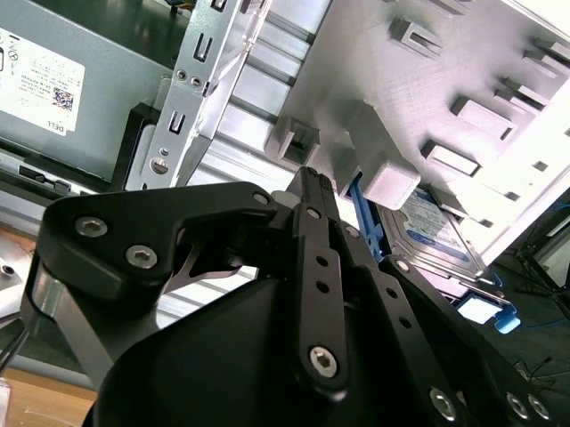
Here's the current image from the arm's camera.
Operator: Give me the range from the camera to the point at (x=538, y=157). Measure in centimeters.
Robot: The depth is 35.6 centimeters.
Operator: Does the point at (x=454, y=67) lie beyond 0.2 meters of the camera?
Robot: yes
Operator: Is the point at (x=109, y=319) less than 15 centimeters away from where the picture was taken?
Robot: yes
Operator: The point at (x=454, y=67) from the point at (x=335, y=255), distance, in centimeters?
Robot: Looks like 28.4 centimeters.
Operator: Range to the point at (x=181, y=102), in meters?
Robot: Depth: 0.166 meters.
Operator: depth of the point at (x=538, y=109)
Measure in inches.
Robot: 11.8 inches.
